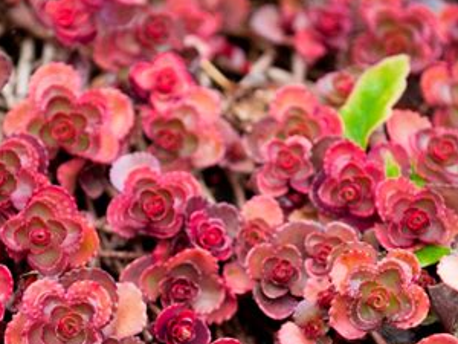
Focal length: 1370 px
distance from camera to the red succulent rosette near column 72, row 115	38 centimeters.
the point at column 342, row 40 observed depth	43 centimeters.
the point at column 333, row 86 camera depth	41 centimeters.
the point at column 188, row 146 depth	39 centimeters.
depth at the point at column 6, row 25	42 centimeters.
